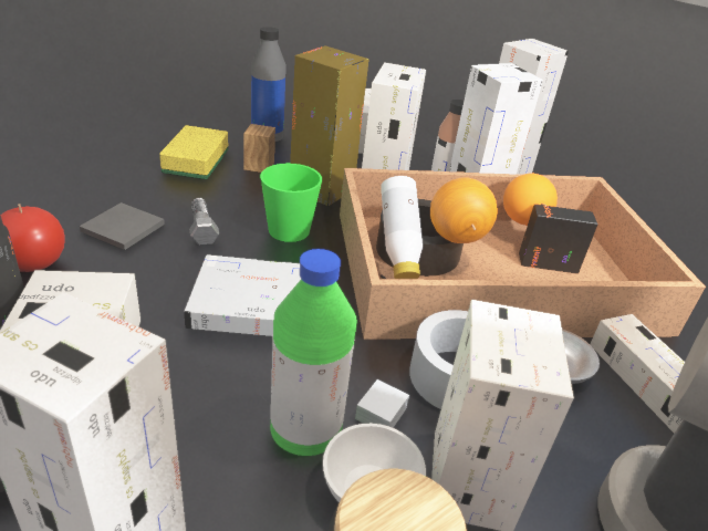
(1) Okay, the bottle at (268, 83) versus the box at (500, 412): which one's closer to the camera?
Solution: the box
(2) When you look at this picture and think about how far things are from the camera, which would you say is nearer, the spot at (27, 492) or the cup at (290, 206)?
Solution: the spot at (27, 492)
(3) Depth to the spot at (409, 289), please.
Solution: 62.9 centimetres
(4) What's the distance to the spot at (544, 238) from the camera position?
Solution: 77.8 centimetres
(5) Can you measure the bottle at (268, 83) to the cup at (290, 206)?
Solution: 32.0 centimetres
